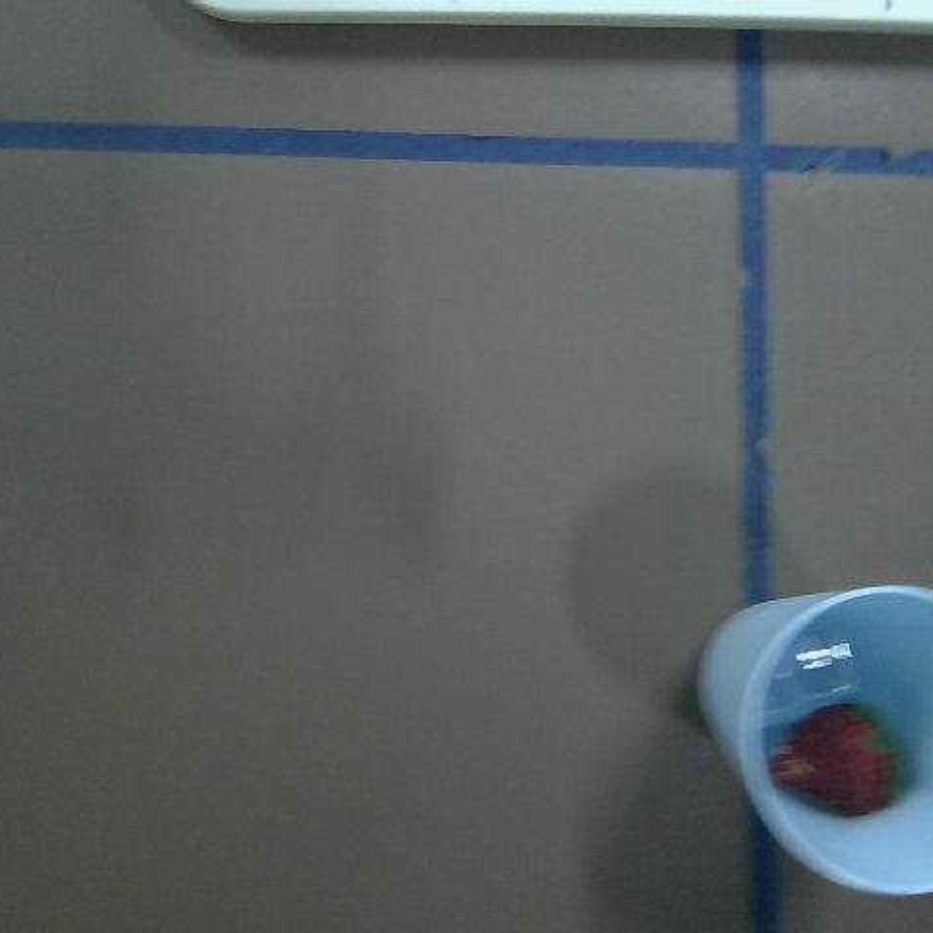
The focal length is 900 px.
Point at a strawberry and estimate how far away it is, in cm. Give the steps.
Location: (836, 759)
Edge pixels: (821, 801), (866, 710)
Size in the image = √((866 − 821)² + (801 − 710)²) = 102 px
Real size ≈ 3.4 cm
Depth = focal length × real size / size in the image = 900 × 3.4 / 102 = 30.0 cm
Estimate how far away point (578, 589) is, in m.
0.312
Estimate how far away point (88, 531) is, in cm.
31.2
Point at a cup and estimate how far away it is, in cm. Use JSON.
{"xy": [918, 656], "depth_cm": 26.6}
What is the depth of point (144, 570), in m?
0.311
